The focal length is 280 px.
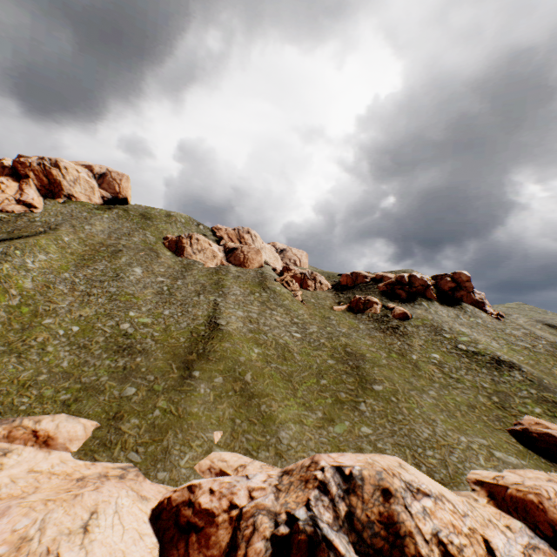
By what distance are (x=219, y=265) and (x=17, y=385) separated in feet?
143

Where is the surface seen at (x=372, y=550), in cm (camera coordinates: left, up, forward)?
(-440, -1280, 1311)

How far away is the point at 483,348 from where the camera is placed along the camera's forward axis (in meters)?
42.7

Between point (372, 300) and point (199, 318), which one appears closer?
point (199, 318)

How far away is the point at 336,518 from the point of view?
45.3 feet

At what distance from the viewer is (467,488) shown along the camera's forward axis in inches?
834

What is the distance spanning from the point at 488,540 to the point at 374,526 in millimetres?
8234

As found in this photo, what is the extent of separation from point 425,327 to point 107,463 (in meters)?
47.3

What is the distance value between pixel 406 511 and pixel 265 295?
139ft

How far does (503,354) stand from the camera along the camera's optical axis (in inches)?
1633

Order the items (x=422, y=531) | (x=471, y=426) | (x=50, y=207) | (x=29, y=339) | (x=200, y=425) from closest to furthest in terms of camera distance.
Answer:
1. (x=422, y=531)
2. (x=200, y=425)
3. (x=471, y=426)
4. (x=29, y=339)
5. (x=50, y=207)

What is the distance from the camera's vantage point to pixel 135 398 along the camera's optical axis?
27.0m

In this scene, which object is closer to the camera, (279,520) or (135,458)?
(279,520)

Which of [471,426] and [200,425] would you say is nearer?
[200,425]

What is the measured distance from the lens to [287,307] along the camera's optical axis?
52469 mm

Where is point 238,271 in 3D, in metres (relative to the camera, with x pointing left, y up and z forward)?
(9.03, 1.49, 63.53)

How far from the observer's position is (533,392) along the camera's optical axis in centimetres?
3428

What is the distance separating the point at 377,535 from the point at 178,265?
56.3 m

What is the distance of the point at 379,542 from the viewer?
43.4 ft

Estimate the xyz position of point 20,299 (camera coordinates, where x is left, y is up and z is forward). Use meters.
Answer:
(33.94, -2.80, 36.62)

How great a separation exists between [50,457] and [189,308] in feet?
87.2

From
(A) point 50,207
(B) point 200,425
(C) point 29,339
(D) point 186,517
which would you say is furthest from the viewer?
(A) point 50,207

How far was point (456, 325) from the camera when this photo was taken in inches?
1984
